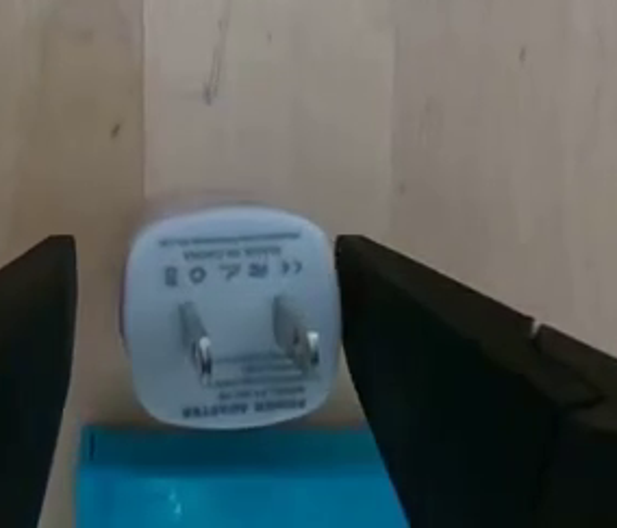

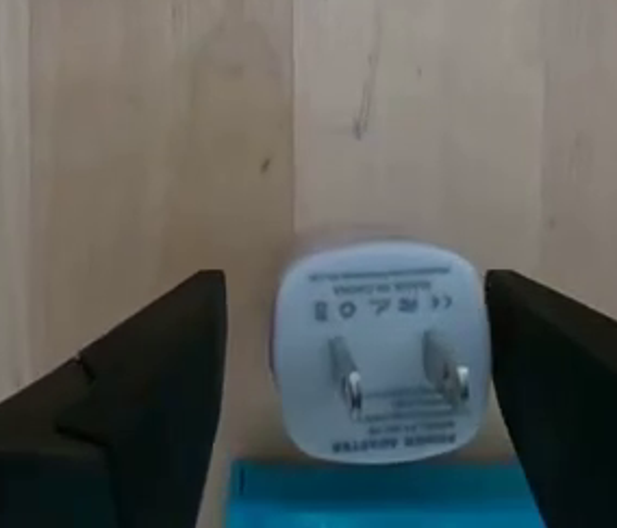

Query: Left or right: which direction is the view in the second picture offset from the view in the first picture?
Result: Left
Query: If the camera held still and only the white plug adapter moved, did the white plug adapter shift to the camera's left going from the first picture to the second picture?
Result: No
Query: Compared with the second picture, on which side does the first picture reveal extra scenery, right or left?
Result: Right
